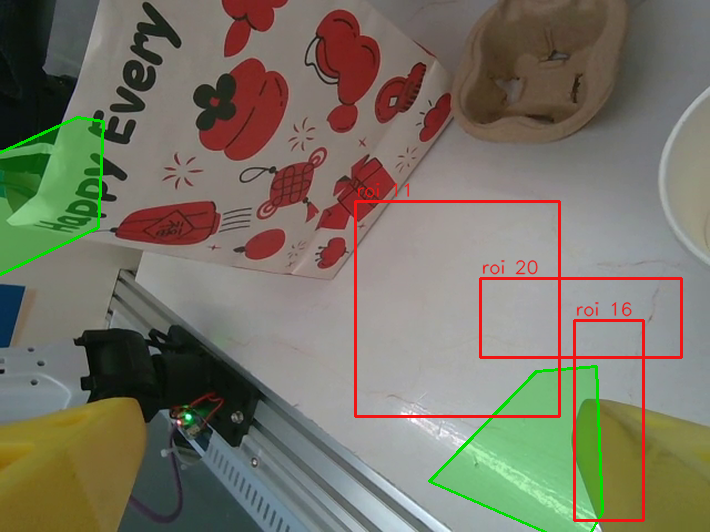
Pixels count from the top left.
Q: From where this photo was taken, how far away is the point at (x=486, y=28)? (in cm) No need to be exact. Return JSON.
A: {"result_cm": 31}
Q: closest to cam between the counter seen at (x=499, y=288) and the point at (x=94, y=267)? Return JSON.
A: {"result": "counter seen at (x=499, y=288)"}
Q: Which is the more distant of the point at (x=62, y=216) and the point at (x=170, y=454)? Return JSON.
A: {"result": "point at (x=170, y=454)"}
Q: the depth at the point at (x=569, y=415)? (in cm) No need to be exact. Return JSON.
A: {"result_cm": 28}
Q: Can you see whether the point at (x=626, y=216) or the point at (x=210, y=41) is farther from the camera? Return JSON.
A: {"result": "point at (x=626, y=216)"}
